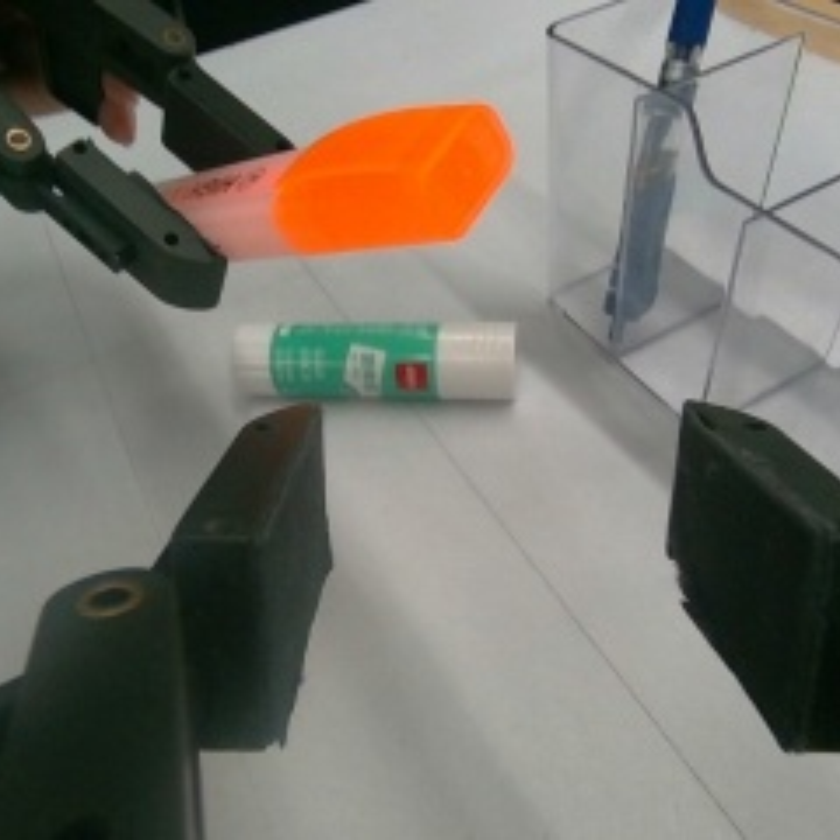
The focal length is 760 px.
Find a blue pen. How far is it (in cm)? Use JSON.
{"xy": [652, 173], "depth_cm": 20.1}
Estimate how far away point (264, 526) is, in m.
0.07
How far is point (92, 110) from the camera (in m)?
0.20
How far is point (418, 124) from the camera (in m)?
0.12
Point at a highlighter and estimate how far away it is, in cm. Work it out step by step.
Location: (390, 183)
Endpoints: (330, 133), (347, 251)
Span in pixels = sqrt((347 - 330)^2 + (251 - 133)^2) = 119 px
Physical span: about 2.1 cm
Distance from the camera = focal length * physical span / span in pixels = 760 * 2.1 / 119 = 13.4 cm
